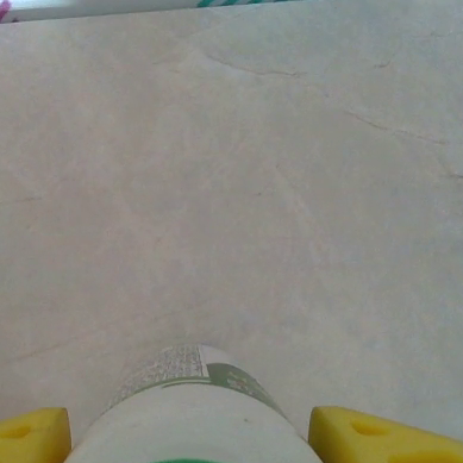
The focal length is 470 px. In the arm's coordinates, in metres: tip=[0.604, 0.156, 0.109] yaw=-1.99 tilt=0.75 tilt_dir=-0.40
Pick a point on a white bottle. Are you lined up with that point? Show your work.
White bottle: at (193, 456)
Where the gripper would land if it went straight down: (173, 432)
Gap right in the image ≈ 0.004 m
Gap up in the image ≈ -0.001 m
Image right, in the arm's axes = (cos(yaw), sin(yaw)) = (cos(-1.99), sin(-1.99)) = (-0.407, -0.913)
Image up, in the arm's axes = (-sin(yaw), cos(yaw)) = (0.913, -0.407)
Move = gap right * image right + gap up * image up = 0.004 * (-0.407, -0.913) + (-0.001) * (0.913, -0.407) = (-0.003, -0.003) m
New position = tip + move = (0.604, 0.156) + (-0.003, -0.003) = (0.601, 0.153) m
Length of the move = sqrt((-0.003)^2 + (-0.003)^2) = 0.004 m
Lined up (within 0.02 m)? 0.004 < 0.02, so yes
